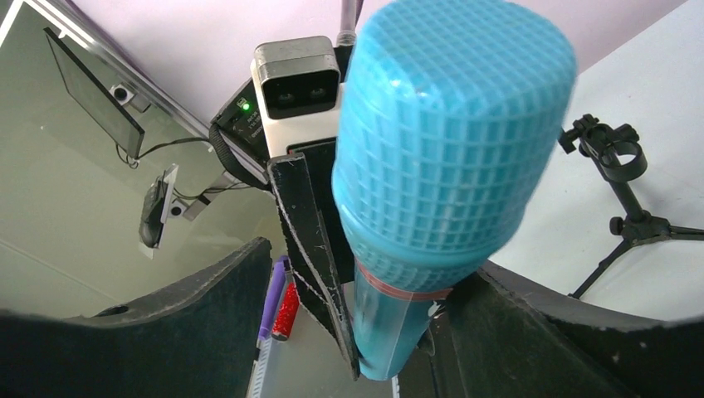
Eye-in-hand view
Prompt: Tell me the distance between the camera and the point at (207, 333).
Response: 84 millimetres

Prompt: I want to know how far the point at (2, 247) is from the camera.
Response: 1067 millimetres

Prompt: i need the depth for the point at (381, 239)
Response: 79 millimetres

Prompt: Need the farther of the point at (177, 357) and the point at (526, 251) from the camera.
Response: the point at (526, 251)

Prompt: Guess how far the point at (7, 178) is from the lens.
Response: 948 millimetres

